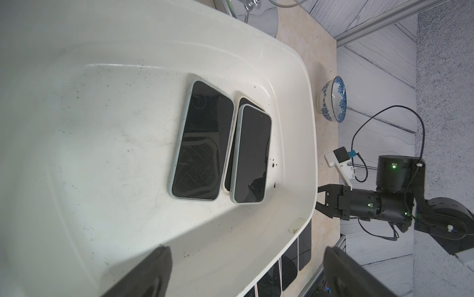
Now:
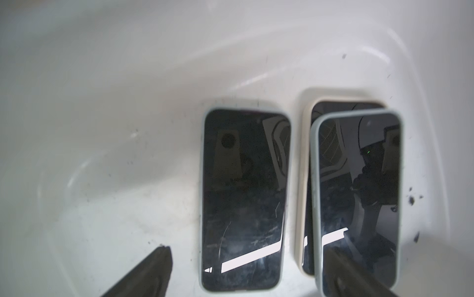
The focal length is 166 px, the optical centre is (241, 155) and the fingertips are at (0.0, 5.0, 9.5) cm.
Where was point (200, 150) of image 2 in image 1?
[184, 99]
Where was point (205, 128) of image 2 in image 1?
[192, 88]
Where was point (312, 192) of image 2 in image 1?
[236, 139]
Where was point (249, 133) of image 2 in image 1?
[209, 101]
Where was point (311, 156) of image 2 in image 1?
[237, 121]
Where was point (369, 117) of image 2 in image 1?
[261, 113]
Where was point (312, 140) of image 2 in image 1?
[239, 113]
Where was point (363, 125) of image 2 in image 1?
[258, 116]
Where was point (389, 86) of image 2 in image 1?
[268, 109]
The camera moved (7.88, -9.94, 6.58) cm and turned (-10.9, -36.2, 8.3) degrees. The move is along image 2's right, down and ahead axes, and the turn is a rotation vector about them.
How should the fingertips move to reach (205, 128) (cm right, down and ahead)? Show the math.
In image 1: (192, 88)
Lens distortion: small, but non-square pixels can throw off triangulation
Depth ≈ 12.8 cm
Right of the camera ≈ -2.8 cm
Down from the camera ≈ -1.9 cm
From the fingertips = (right, down, depth) - fingertips = (-2.8, -1.9, 12.8) - (0.0, 5.0, 9.5) = (-2.8, -6.9, 3.3) cm
Would closing now pinch that exact spot? no
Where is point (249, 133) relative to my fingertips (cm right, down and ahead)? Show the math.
In image 1: (209, 101)
Lens distortion: small
With the camera's turn undone = (209, 101) rotated by (10.9, 36.2, -8.3) degrees = (309, 55)
Disparity in y = 55 - 133 = -78 px
Pixels from centre = 55 - 155 = -100 px
Depth = (focal length × move down - pixels from centre × move ahead) / disparity = (166 × (-9.94) - (-100) × 6.58) / (-78) = (-1650.04 - (-658)) / (-78) = -992.04 / (-78) = 12.7 cm
Right of the camera = (x - centre x) × depth / focal length = (249 - 241) × 12.7 / 166 = 0.6 cm
Down from the camera = (y - centre y) × depth / focal length = (133 - 155) × 12.7 / 166 = -1.7 cm
From the fingertips = (right, down, depth) - fingertips = (0.6, -1.7, 12.7) - (0.0, 5.0, 9.5) = (0.6, -6.7, 3.2) cm
Would closing now pinch that exact spot? no
